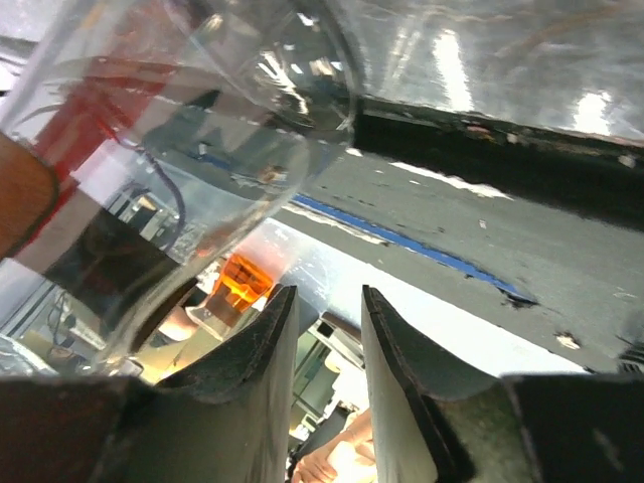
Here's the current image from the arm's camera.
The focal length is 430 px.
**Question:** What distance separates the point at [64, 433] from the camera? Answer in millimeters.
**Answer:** About 32 mm.

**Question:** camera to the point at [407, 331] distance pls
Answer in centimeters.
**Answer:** I'd estimate 9.9 cm.

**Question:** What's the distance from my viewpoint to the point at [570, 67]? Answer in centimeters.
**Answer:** 8.2 cm or so.

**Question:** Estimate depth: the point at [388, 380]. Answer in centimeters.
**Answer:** Somewhere near 7.5 cm.

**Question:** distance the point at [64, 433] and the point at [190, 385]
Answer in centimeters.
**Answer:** Just about 3.7 cm.

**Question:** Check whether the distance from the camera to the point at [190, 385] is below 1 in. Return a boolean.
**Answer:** False

